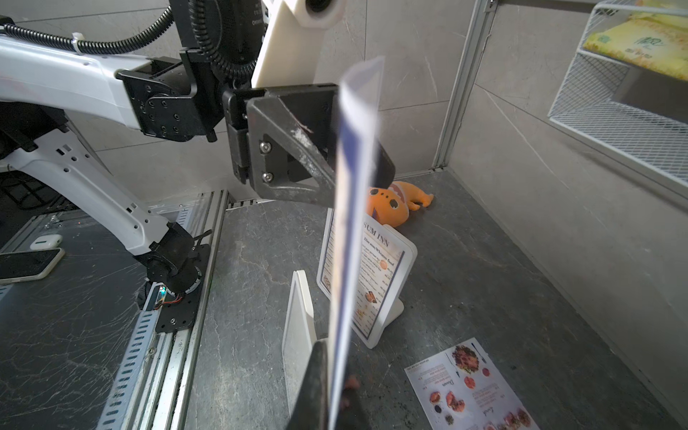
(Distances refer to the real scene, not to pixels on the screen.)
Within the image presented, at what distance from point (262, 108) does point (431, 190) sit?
0.651 m

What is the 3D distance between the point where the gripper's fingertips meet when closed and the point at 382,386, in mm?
363

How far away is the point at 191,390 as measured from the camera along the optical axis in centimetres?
40.0

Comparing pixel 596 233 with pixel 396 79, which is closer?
pixel 596 233

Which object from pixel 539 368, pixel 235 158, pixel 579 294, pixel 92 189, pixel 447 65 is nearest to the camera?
pixel 235 158

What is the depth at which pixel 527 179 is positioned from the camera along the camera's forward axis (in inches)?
21.18

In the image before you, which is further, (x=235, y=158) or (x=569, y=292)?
(x=569, y=292)

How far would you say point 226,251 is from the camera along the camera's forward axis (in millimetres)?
599

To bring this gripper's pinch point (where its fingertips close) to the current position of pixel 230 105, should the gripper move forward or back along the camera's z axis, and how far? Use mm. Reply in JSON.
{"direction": "forward", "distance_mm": 73}

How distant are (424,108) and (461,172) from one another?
0.713ft

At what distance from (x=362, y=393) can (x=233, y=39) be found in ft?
0.751

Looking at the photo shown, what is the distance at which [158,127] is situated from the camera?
0.778 ft

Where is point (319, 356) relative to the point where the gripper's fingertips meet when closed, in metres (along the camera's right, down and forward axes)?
(-0.005, -0.006, -0.013)

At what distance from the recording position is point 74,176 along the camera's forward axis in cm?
33.6

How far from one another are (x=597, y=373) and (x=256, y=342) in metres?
0.562

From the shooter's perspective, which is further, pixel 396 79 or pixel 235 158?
pixel 396 79

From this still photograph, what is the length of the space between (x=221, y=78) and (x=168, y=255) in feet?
1.175

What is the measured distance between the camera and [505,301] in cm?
46.6

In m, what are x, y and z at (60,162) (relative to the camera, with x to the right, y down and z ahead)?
(-0.363, -0.066, 0.321)

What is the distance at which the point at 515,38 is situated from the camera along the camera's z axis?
0.522 meters

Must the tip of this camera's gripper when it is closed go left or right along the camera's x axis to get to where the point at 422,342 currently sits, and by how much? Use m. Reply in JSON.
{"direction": "right", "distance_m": 0.160}

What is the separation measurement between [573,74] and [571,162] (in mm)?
189

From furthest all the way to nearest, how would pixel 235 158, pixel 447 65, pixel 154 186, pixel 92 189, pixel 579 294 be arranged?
pixel 154 186, pixel 447 65, pixel 579 294, pixel 92 189, pixel 235 158

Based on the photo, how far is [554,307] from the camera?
451 mm

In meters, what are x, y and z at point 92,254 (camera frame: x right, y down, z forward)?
(-0.613, 0.094, 0.617)

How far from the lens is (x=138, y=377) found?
16.39 inches

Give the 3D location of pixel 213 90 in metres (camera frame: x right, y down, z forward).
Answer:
(-0.110, -0.108, 0.223)
